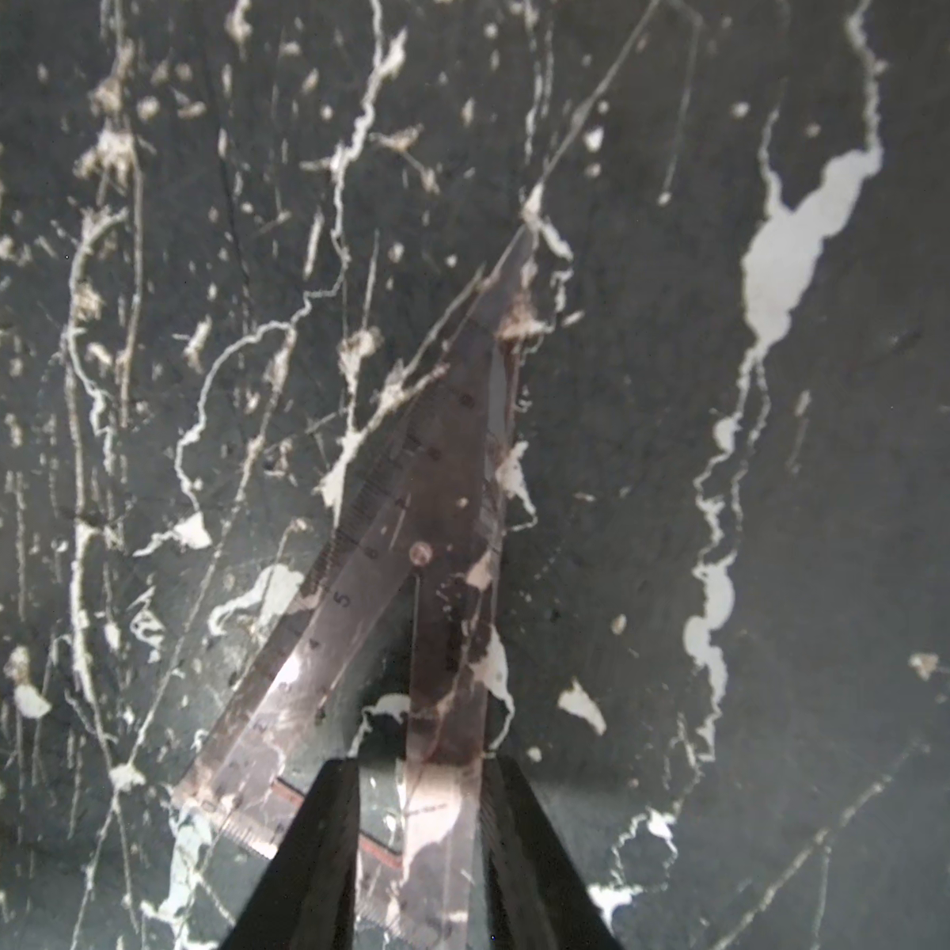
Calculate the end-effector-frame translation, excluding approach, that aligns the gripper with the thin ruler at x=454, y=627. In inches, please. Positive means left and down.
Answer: +0.0, -0.8
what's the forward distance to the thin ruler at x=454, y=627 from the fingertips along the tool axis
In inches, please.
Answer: 0.6
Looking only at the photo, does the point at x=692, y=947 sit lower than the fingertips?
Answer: yes
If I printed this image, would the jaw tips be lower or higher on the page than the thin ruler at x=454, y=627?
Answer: lower
